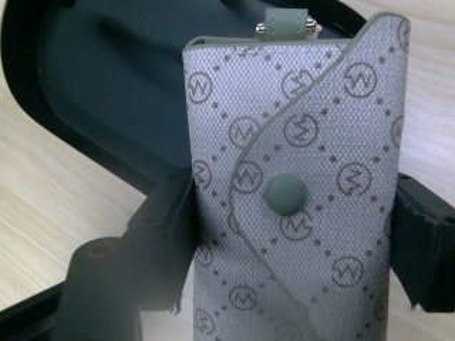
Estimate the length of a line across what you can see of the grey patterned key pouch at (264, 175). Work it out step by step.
Real span ~ 5.3 cm
Edge pixels: (194, 175), (395, 175)
Span in pixels = 395 - 194 = 201 px
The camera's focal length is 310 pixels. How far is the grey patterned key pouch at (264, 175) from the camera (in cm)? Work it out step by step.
Depth = focal length * real span / span in pixels = 310 * 5.3 / 201 = 8.2 cm
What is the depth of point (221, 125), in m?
0.08
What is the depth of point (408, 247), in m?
0.08
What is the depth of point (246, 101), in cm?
7.6
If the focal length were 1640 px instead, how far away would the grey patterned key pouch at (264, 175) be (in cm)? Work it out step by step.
Depth = focal length * real span / span in pixels = 1640 * 5.3 / 201 = 43.2 cm
